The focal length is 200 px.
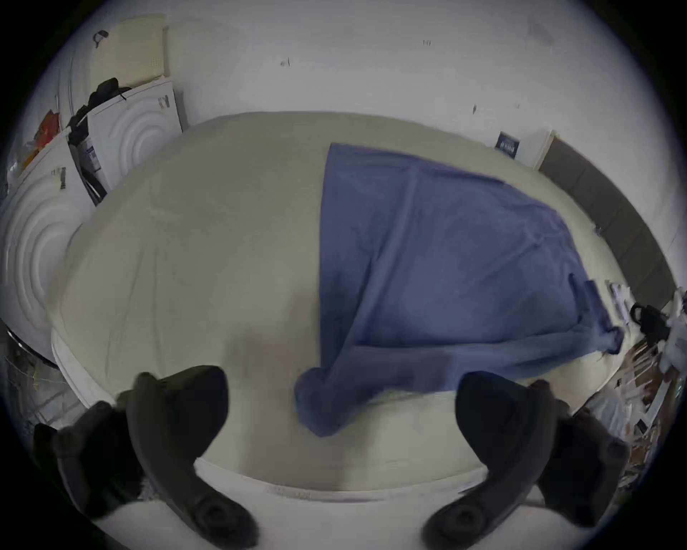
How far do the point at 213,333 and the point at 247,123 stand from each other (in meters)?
0.793

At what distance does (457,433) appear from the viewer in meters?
0.119

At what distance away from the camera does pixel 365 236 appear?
0.228 m

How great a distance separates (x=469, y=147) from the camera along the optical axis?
613 millimetres

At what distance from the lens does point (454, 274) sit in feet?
0.681

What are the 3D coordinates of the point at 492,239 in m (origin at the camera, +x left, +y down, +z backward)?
(-0.225, -0.056, -0.252)

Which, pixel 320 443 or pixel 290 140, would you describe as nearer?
pixel 320 443

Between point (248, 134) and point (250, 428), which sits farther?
point (248, 134)

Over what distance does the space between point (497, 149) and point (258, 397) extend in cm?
146.6

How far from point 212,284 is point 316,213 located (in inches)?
5.80

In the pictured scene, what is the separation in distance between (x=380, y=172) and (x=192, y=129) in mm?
974

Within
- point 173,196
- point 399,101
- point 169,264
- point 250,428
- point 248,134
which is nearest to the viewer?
point 250,428

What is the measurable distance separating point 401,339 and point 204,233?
259mm

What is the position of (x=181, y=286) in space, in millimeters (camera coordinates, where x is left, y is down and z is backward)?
(175, 12, -172)

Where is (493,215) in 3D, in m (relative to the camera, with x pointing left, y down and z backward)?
(-0.266, -0.108, -0.289)

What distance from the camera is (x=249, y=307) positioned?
0.168 metres

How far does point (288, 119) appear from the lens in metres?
0.590

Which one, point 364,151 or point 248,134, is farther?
point 248,134

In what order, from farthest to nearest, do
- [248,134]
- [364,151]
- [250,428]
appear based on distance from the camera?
1. [248,134]
2. [364,151]
3. [250,428]

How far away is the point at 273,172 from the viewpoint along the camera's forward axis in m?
0.306

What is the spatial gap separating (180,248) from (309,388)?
22.6 centimetres

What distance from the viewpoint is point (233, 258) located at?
19.7 cm

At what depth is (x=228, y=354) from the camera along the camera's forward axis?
0.142 metres
